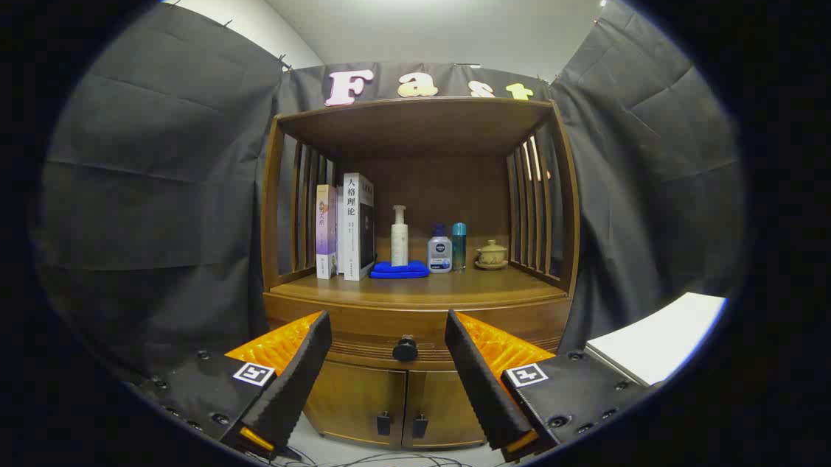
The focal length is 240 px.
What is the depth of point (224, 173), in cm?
81.2
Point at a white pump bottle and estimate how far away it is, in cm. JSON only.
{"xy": [400, 229], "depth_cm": 59.7}
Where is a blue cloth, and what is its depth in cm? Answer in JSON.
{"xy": [384, 271], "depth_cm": 52.9}
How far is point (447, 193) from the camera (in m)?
0.685
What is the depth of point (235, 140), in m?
0.881
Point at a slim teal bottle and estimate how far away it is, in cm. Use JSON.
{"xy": [459, 230], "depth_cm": 57.7}
